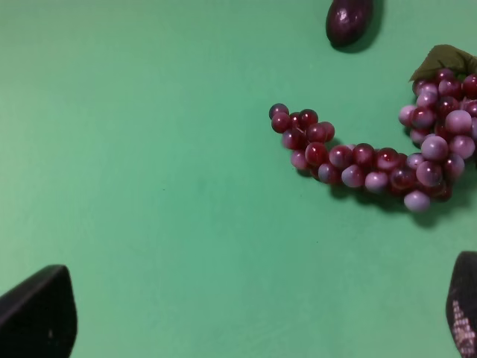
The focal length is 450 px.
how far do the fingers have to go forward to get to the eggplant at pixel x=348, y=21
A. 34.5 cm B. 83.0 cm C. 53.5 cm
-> A.
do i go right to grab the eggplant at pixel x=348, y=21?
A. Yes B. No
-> A.
